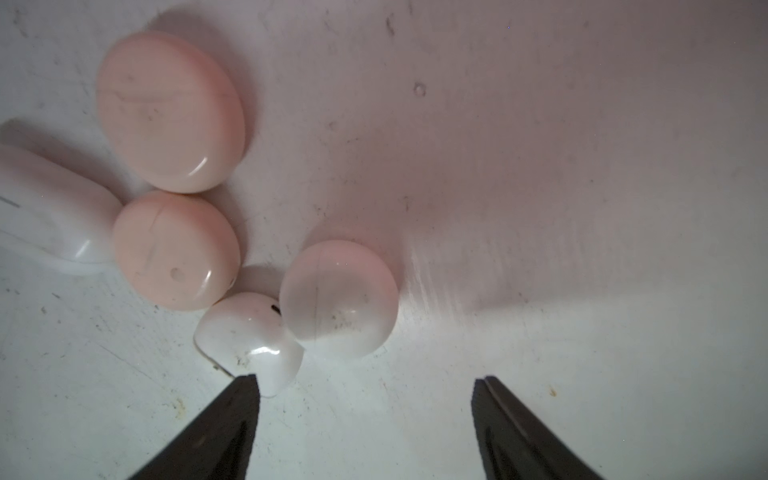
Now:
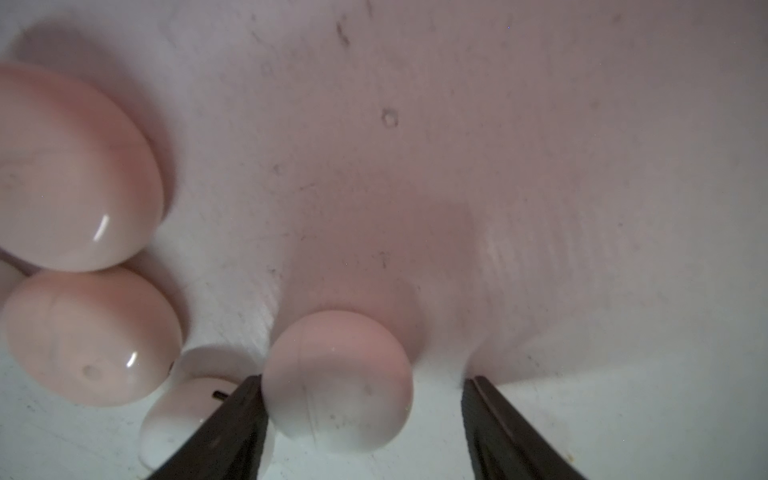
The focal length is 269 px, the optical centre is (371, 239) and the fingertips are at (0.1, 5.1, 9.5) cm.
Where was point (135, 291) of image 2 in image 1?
[213, 216]
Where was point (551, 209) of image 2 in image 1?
[538, 167]
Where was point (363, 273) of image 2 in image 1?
[389, 214]
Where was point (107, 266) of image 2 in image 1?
[198, 191]
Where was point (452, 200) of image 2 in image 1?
[462, 156]
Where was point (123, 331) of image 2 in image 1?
[203, 244]
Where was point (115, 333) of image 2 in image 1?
[198, 244]
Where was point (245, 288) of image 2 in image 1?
[294, 223]
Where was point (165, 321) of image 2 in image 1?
[232, 244]
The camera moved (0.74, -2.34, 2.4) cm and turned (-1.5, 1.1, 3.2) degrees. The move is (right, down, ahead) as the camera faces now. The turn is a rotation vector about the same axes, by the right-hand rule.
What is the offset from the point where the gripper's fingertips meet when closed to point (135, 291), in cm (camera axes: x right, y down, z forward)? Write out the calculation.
Same point in image 1: (213, 216)
Lens distortion: small
Corrected for the turn = (213, 216) rotated by (1.5, -1.1, -3.2) degrees = (204, 218)
Parallax in y = 218 - 291 = -73 px
Pixels from centre = 218 - 239 = -21 px
Depth = (focal length * move down - pixels from centre * move ahead) / parallax = (269 * (-2.34) - (-21) * 2.4) / (-73) = (-629.46 - (-50.4)) / (-73) = -579.06 / (-73) = 7.9 cm
Right of the camera = (x - centre x) * depth / focal length = (135 - 371) * 7.9 / 269 = -6.9 cm
Down from the camera = (y - centre y) * depth / focal length = (291 - 239) * 7.9 / 269 = 1.5 cm
From the fingertips = (right, down, depth) - fingertips = (-6.9, 1.5, 7.9) - (0.1, 5.1, 9.5) = (-7.0, -3.6, -1.6) cm
Between the fingers? no
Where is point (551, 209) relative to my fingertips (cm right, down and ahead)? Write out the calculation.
Same point in image 1: (538, 167)
Lens distortion: small, but non-square pixels can throw off triangulation
Depth by eye ~ 7.7 cm
Right of the camera = (x - centre x) * depth / focal length = (551 - 371) * 7.7 / 269 = 5.2 cm
Down from the camera = (y - centre y) * depth / focal length = (209 - 239) * 7.7 / 269 = -0.9 cm
From the fingertips = (right, down, depth) - fingertips = (5.2, -0.9, 7.7) - (0.1, 5.1, 9.5) = (5.1, -6.0, -1.8) cm
Between the fingers? no
